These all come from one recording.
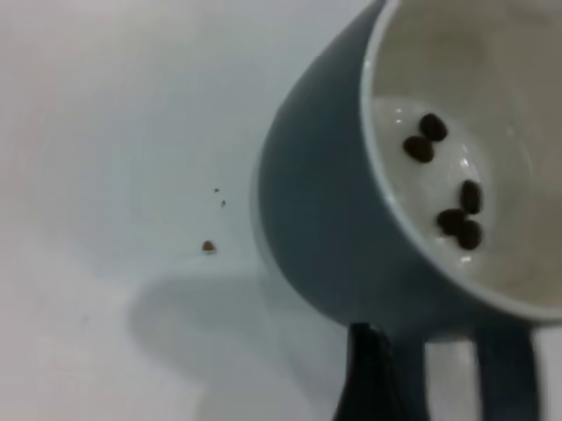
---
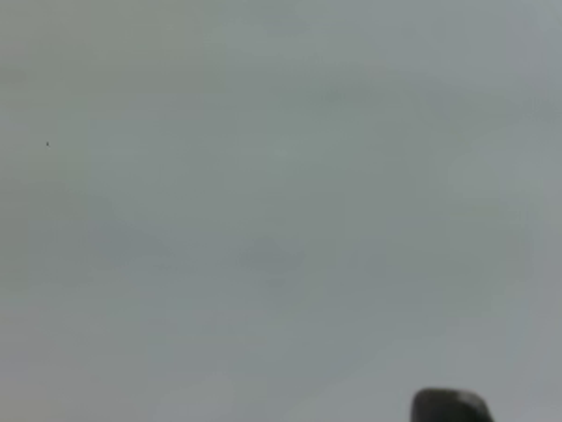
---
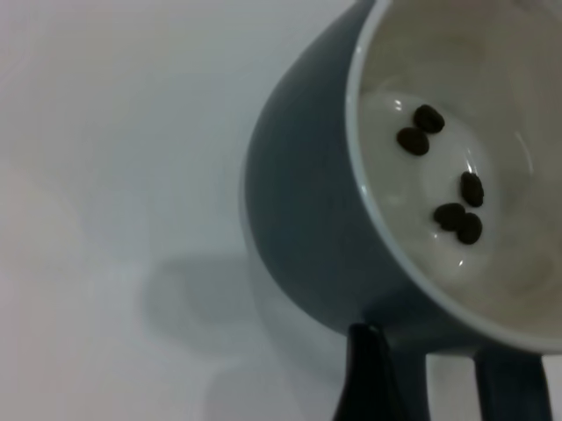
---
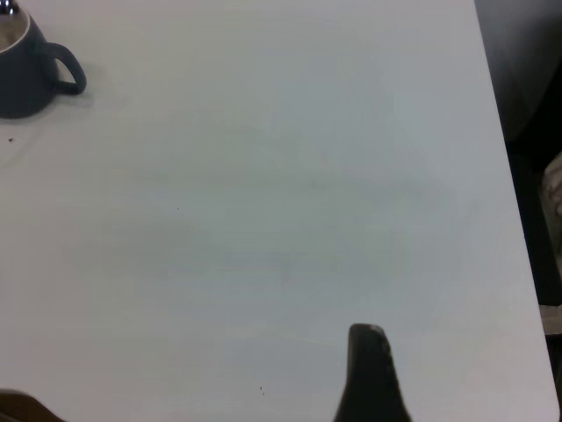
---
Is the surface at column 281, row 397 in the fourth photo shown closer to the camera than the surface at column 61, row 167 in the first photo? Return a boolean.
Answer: False
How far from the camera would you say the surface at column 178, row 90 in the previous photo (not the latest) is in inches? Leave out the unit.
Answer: 6.8
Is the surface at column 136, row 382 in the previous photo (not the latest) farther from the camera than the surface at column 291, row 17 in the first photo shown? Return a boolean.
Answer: False
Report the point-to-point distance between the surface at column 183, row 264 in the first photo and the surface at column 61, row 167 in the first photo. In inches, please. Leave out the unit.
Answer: 1.9
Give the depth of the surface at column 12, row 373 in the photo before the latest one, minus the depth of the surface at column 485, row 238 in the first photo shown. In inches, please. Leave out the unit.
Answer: -1.5
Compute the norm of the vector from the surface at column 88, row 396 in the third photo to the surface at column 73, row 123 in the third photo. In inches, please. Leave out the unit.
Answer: 3.2
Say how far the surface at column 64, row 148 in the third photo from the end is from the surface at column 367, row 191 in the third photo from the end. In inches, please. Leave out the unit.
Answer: 5.5
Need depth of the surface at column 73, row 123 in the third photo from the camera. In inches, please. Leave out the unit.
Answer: 6.5
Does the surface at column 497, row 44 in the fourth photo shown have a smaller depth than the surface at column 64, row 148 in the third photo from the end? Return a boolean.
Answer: False
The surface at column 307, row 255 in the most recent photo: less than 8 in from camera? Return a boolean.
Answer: False
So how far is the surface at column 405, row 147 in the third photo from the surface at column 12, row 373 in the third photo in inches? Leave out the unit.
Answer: 5.7
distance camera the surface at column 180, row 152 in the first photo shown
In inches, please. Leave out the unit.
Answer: 7.0
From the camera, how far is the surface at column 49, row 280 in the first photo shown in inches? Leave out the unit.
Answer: 6.5
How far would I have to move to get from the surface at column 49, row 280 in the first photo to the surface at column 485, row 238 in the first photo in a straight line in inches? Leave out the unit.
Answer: 5.8
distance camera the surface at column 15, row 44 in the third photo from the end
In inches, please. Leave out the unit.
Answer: 21.2
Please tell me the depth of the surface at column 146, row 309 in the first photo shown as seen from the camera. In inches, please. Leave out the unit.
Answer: 6.7
